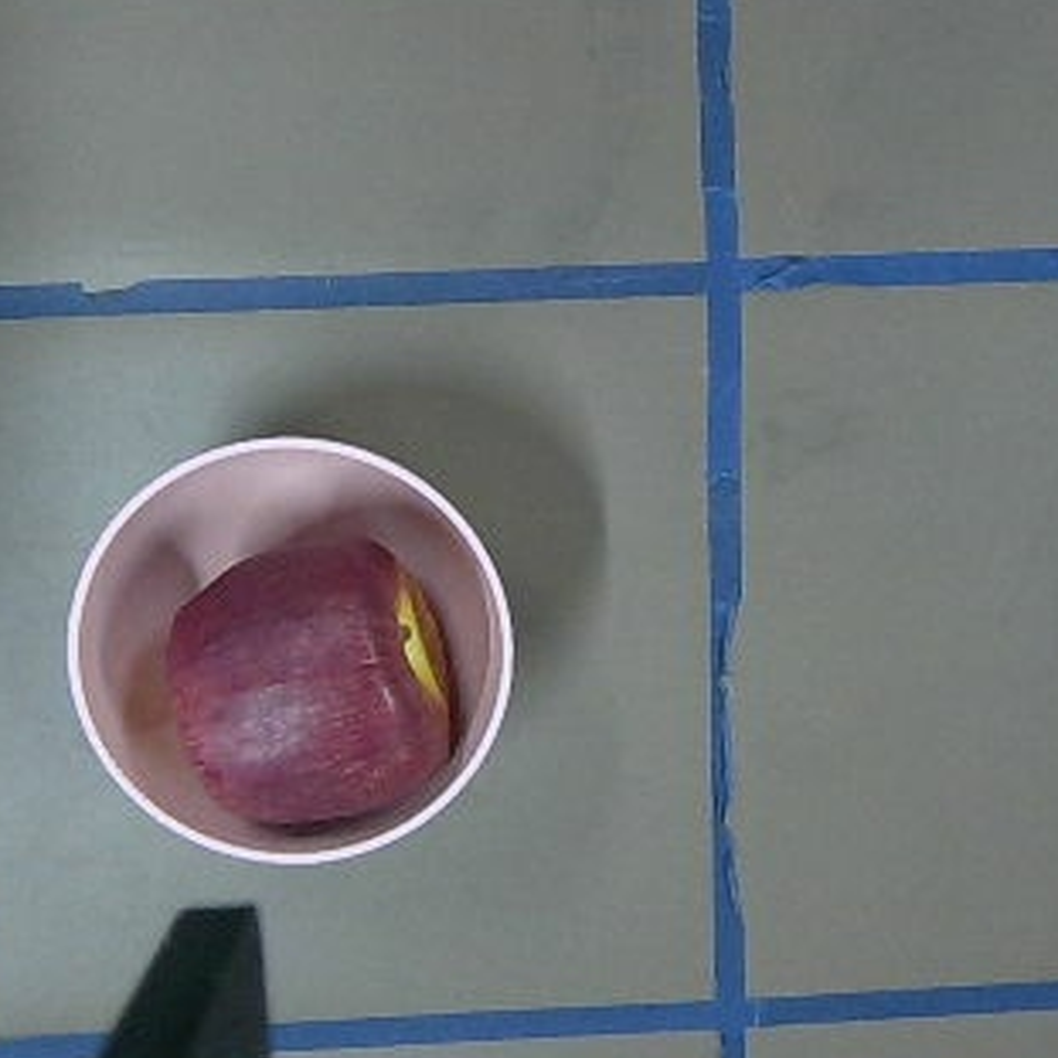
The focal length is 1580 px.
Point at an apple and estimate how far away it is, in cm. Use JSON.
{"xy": [311, 685], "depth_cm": 42.0}
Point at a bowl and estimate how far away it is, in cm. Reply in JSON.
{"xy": [127, 573], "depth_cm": 43.6}
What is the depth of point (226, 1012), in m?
0.132
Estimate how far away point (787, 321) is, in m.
0.473
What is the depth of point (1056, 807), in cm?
49.9
